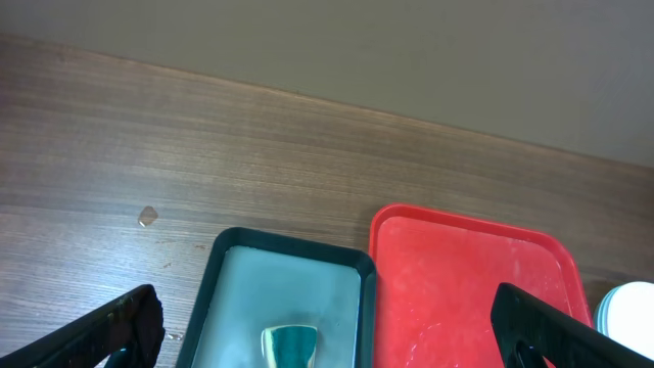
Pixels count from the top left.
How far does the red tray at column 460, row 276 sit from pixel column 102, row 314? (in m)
0.436 m
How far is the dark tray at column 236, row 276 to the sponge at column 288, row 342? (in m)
0.100 m
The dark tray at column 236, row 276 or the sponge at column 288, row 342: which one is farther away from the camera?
the dark tray
